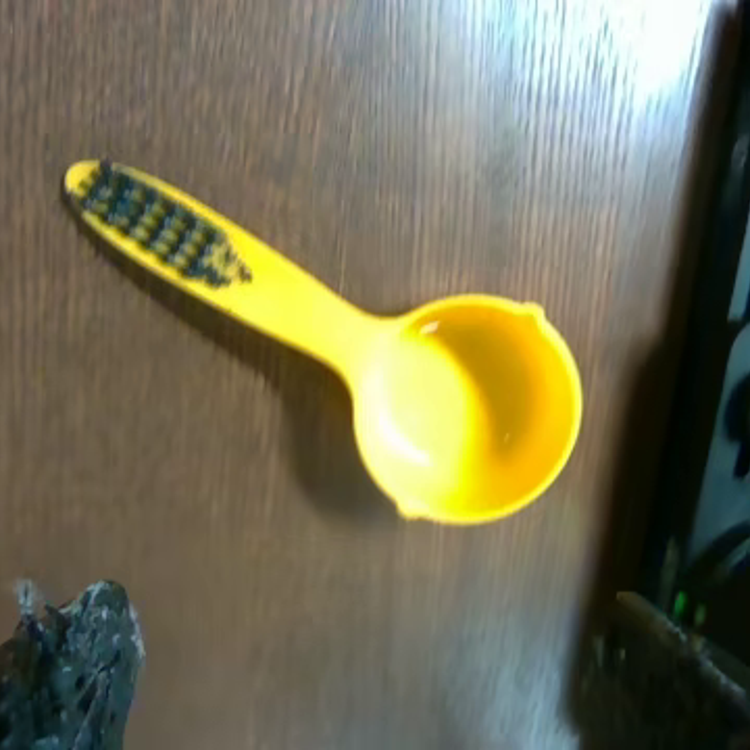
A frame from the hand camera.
Gripper needs to go left or right to reach the yellow scoop?
a) left
b) right
b) right
find the forward offset of the yellow scoop from the fingertips along the tool axis
a) 5 in
b) 3 in
c) 8 in
d) 13 in
a) 5 in
